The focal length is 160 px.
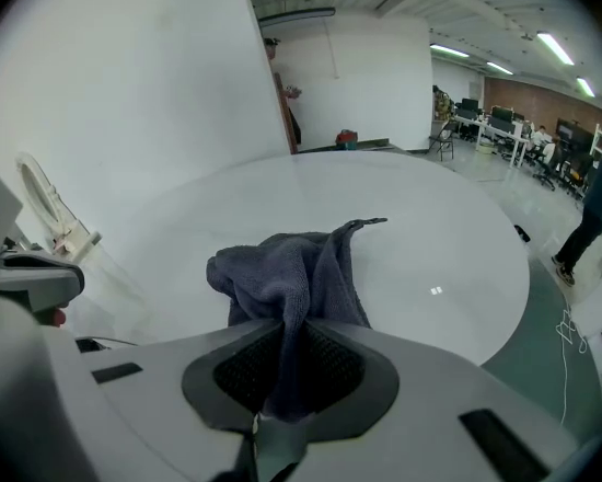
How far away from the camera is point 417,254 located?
136 millimetres

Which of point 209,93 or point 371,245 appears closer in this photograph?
point 371,245

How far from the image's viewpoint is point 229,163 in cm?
49.3

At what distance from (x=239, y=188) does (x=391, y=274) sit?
31.9 cm

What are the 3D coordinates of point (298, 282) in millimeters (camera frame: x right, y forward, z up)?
(-2, 107, -27)

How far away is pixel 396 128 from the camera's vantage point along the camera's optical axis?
2.53 m

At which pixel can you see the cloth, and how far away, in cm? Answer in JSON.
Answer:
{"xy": [290, 273], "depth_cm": 11.1}

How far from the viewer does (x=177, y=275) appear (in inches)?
7.04

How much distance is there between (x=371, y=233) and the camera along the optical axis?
166mm

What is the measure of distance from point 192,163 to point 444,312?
69.5 cm

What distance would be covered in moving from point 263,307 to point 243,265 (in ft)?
0.12

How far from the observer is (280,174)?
13.18 inches

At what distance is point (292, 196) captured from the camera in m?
0.26

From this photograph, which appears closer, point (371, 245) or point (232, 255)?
point (232, 255)

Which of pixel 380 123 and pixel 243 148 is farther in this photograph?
pixel 380 123

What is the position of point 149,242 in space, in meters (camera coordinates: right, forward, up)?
(-0.305, 0.262, -0.005)

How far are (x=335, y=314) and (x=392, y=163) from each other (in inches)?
11.91

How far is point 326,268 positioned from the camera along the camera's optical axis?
117mm
